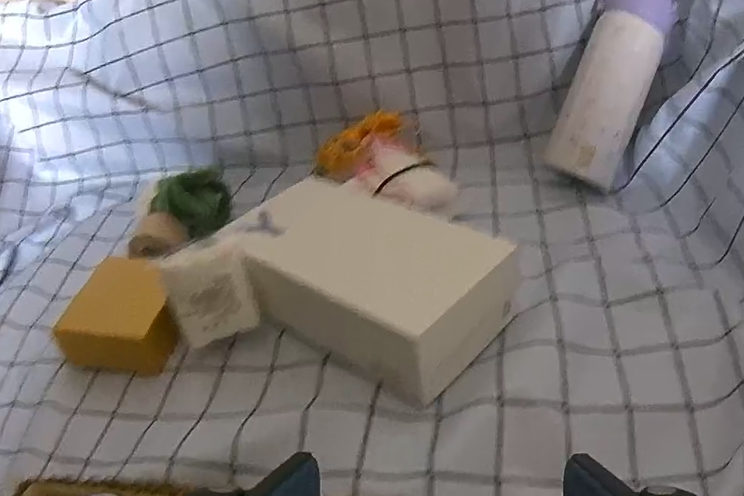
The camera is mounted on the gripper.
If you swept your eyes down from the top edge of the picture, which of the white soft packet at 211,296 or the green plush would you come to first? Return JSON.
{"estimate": "the green plush"}
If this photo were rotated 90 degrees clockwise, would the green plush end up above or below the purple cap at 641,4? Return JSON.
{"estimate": "above"}
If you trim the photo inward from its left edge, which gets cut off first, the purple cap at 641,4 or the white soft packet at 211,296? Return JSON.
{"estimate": "the white soft packet"}
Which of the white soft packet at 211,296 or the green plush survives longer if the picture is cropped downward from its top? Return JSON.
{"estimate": "the white soft packet"}
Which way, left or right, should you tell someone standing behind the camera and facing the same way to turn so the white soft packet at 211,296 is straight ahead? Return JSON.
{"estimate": "left"}
